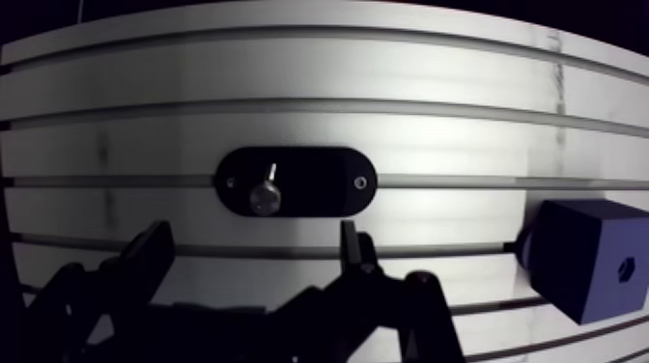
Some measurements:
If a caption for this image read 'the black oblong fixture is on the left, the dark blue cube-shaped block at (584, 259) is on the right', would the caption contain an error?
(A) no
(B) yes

A

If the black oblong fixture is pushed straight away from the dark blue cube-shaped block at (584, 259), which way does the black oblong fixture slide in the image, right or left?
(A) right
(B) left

B

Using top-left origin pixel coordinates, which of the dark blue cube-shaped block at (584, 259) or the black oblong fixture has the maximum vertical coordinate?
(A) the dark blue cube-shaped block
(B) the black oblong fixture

A

